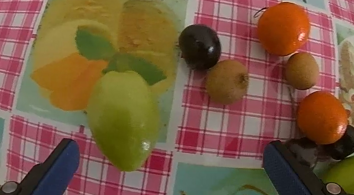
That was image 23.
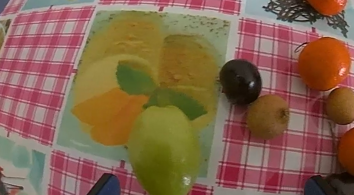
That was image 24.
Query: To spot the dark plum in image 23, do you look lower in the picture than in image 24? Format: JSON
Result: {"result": "no"}
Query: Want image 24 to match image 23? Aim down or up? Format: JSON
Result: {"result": "down"}
